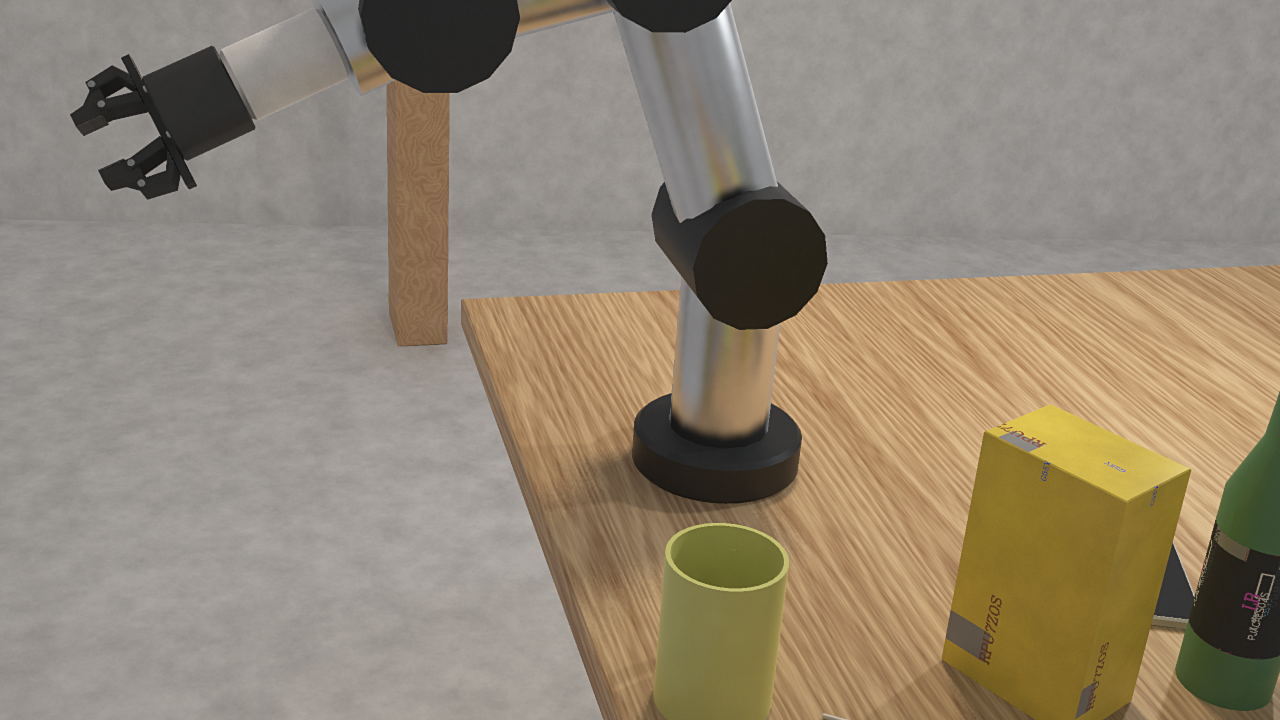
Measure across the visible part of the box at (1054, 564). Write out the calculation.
Physical span ≈ 11.8 cm
Edges: (963, 541), (1159, 592)
Span in the image = √((1159 - 963)² + (592 - 541)²) = 203 px
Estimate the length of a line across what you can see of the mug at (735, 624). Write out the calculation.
Physical span ≈ 7.0 cm
Edges: (660, 618), (780, 628)
Span in the image = √((780 - 660)² + (628 - 618)²) = 120 px
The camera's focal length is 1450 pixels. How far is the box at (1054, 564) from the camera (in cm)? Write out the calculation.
Distance from the camera = focal length · physical span / span in the image = 1450 · 11.8 / 203 = 84.3 cm
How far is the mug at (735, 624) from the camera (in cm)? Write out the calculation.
Distance from the camera = focal length · physical span / span in the image = 1450 · 7.0 / 120 = 84.6 cm
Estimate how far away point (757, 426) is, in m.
1.116
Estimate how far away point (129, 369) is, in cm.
275.7
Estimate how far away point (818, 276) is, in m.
1.047
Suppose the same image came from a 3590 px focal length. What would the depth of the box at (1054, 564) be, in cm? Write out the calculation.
Distance from the camera = focal length · physical span / span in the image = 3590 · 11.8 / 203 = 208.7 cm
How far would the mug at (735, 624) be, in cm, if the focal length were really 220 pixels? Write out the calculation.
Distance from the camera = focal length · physical span / span in the image = 220 · 7.0 / 120 = 12.8 cm
